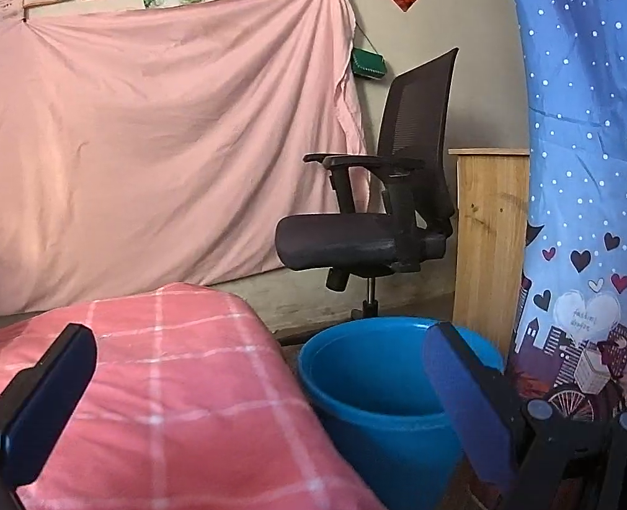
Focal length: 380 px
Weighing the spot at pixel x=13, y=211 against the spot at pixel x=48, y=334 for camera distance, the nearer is the spot at pixel x=48, y=334.
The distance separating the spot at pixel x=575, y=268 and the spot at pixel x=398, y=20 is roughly one hundred forty-eight centimetres.
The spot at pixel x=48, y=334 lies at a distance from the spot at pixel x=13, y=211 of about one hundred centimetres.
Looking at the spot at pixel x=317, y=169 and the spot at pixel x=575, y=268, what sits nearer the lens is the spot at pixel x=575, y=268.
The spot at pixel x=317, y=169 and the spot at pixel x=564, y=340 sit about one hundred twelve centimetres from each other.
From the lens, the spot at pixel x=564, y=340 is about forty-one centimetres away.
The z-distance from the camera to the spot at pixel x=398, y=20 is one hundred forty-four centimetres.
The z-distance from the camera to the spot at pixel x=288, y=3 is one hundred twenty-four centimetres.
